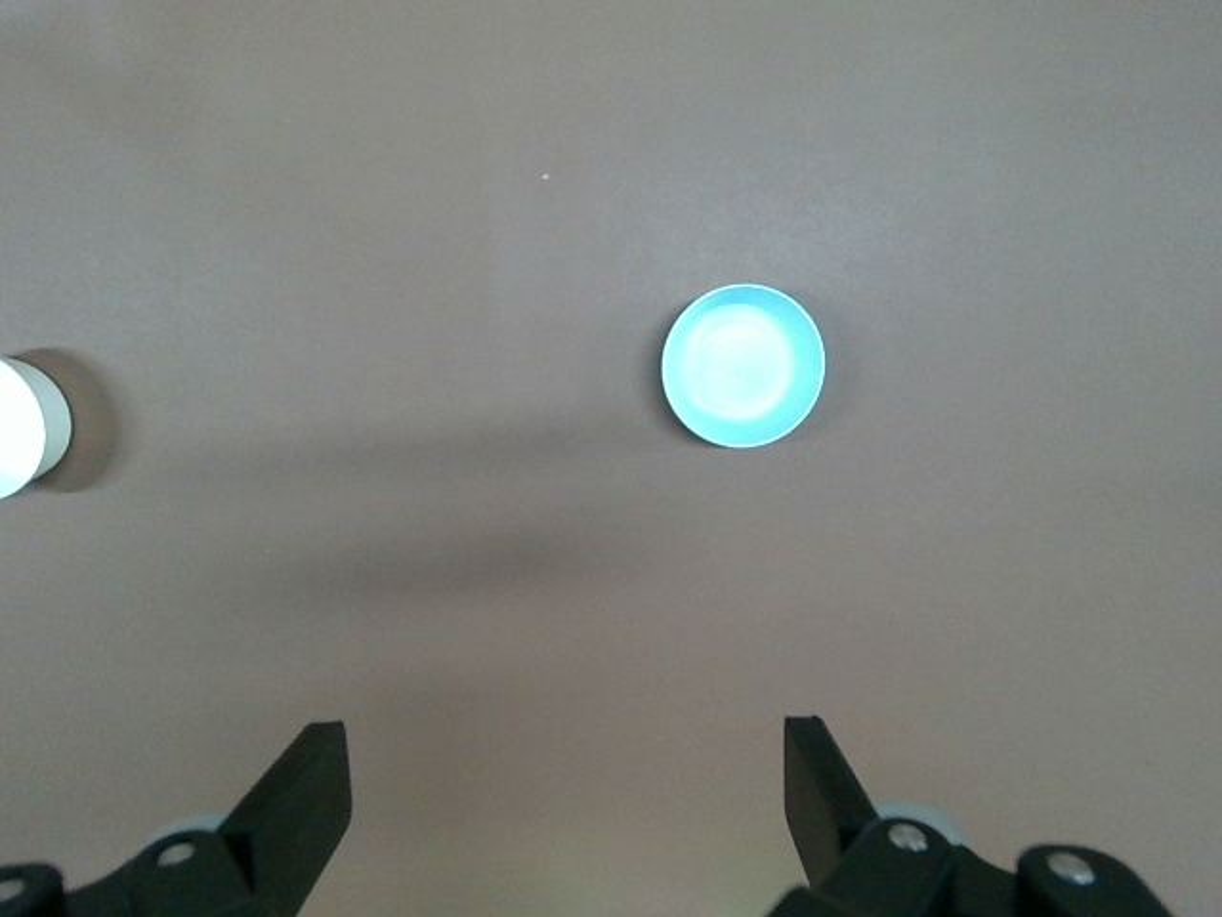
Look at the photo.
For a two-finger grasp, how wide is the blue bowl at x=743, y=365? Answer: 12.2 cm
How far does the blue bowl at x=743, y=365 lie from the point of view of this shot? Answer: 57.5 cm
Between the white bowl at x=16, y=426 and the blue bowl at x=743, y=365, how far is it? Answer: 54.7 cm
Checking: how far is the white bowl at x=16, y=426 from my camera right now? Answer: 54.3 cm
